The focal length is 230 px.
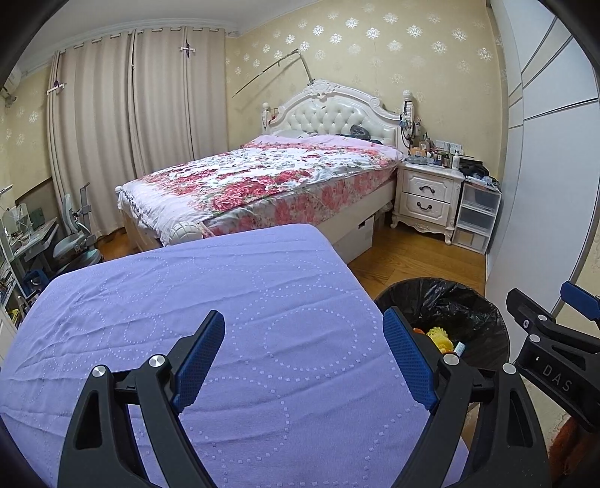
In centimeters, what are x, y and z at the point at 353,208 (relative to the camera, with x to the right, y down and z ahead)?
(27.4, -24.2, 123.7)

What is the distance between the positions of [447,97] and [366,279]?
1.74 m

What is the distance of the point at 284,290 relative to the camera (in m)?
0.31

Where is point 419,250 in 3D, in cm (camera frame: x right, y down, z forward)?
(84.0, -0.8, 152.9)

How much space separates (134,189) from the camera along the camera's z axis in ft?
3.32

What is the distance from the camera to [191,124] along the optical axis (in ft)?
7.84

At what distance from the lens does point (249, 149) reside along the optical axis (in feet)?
7.02

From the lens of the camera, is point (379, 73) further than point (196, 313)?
Yes

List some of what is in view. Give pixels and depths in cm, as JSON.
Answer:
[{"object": "bin", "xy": [484, 312], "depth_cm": 33.6}, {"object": "bench", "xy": [158, 300], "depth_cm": 29.7}]

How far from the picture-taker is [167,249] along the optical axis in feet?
1.43

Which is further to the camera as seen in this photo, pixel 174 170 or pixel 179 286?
pixel 174 170

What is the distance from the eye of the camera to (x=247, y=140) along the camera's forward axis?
3.03m

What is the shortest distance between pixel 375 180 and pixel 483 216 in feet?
3.03

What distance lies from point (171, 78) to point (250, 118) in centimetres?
132.1

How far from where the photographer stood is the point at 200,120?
246.6 centimetres

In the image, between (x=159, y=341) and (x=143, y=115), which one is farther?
(x=143, y=115)

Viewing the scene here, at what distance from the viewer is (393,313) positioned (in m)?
0.10

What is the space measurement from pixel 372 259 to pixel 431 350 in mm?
1458
